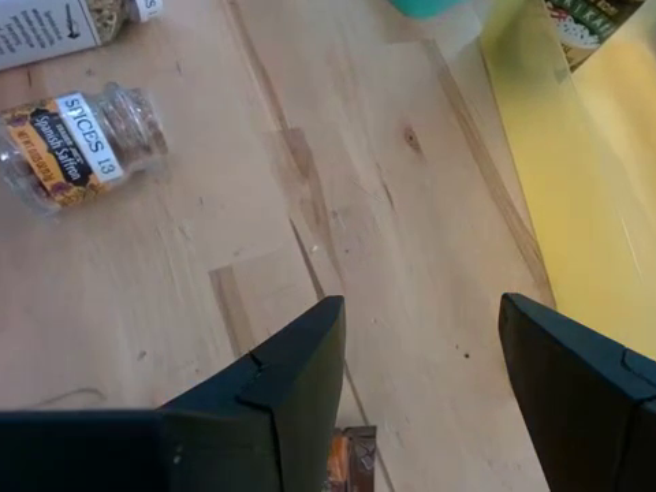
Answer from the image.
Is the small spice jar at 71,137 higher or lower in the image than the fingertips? Higher
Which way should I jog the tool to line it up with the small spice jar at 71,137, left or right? Left
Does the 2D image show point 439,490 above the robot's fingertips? No
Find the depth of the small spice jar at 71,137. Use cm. Approximately 16.5 centimetres
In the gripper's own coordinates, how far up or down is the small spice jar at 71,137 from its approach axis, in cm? Up 3.5 centimetres
